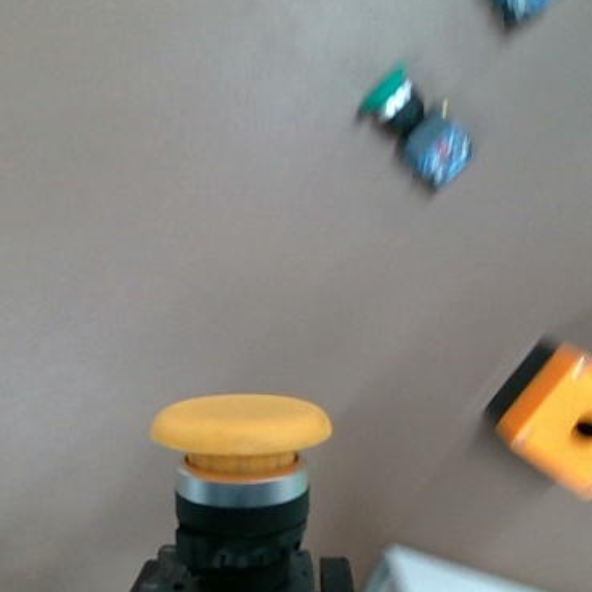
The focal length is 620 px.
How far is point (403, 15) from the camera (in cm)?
41.0
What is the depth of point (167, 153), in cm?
43.1
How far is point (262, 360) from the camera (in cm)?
47.5
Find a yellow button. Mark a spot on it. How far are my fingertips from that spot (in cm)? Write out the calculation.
Where the fingertips would meet: at (245, 591), depth ≈ 16.4 cm
Yellow button: at (227, 433), depth ≈ 13.2 cm
Ahead = object depth − fingertip depth = 13.2 − 16.4 = -3.2 cm
Right of the fingertips ≈ -0.2 cm
Down from the fingertips ≈ -4.5 cm
Total distance = √(ahead² + right² + down²) = √((-3.2)² + (-0.2)² + (-4.5)²) = 5.5 cm
